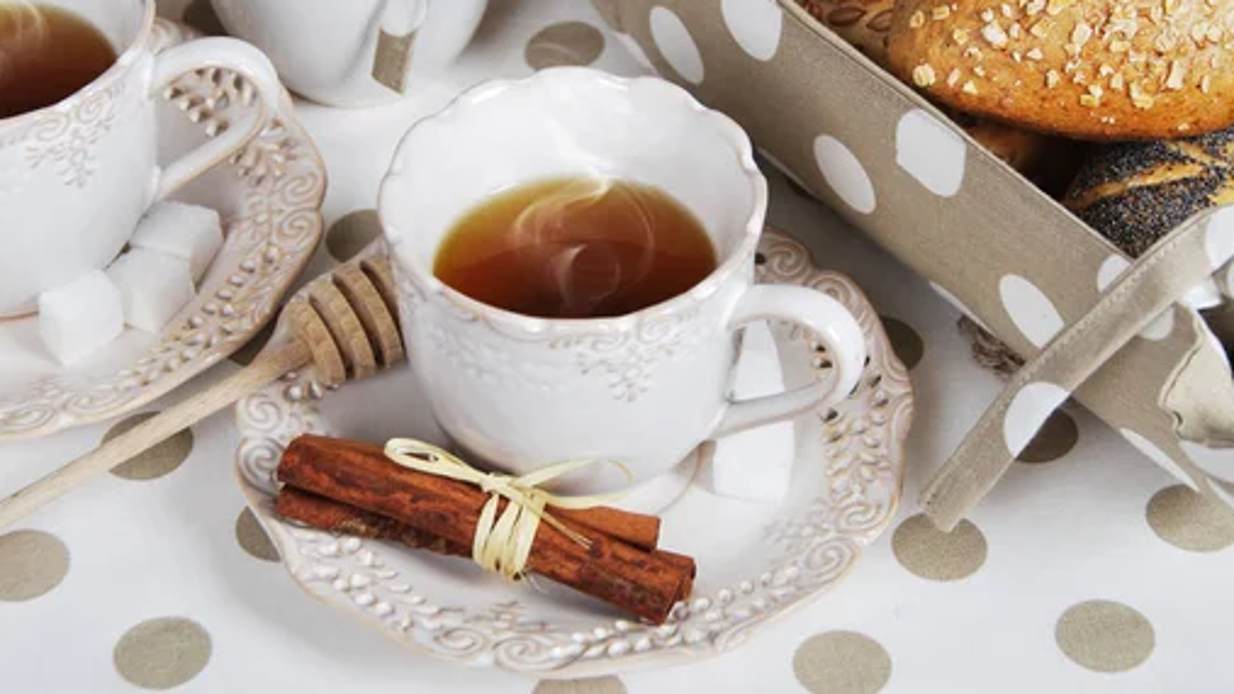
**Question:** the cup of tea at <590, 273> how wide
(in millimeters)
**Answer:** 98 millimeters wide.

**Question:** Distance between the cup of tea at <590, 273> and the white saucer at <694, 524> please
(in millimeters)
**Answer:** Looks like 64 millimeters.

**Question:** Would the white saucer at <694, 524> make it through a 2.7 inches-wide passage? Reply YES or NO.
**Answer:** NO

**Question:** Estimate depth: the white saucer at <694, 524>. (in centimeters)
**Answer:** It's roughly 59.1 centimeters from the lens.

